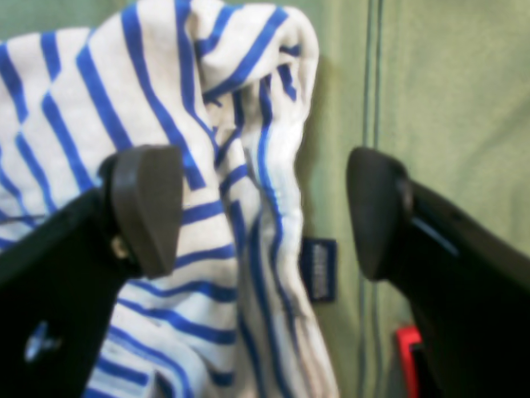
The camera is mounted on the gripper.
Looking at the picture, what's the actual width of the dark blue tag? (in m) 0.018 meters
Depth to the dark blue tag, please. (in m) 0.154 meters
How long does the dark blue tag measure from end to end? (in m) 0.031 meters
